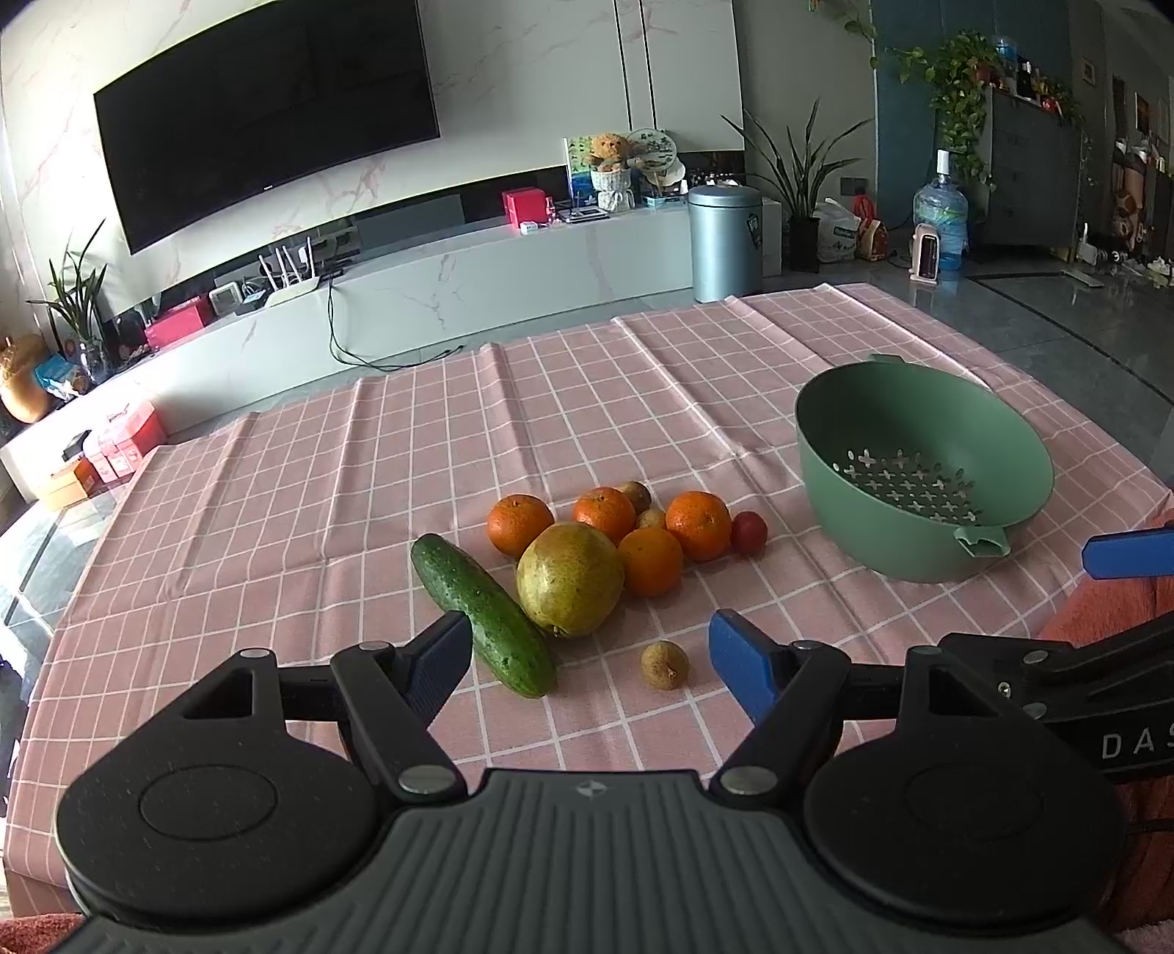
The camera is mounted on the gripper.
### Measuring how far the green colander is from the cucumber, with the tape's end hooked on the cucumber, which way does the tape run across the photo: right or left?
right

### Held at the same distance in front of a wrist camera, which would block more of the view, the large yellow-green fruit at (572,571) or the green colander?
the green colander

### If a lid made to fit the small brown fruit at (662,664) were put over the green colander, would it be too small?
yes

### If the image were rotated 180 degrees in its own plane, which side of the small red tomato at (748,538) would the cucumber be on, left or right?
right

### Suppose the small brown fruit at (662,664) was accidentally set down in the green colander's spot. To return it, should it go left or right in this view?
left

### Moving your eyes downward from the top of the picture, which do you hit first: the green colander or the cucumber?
the green colander

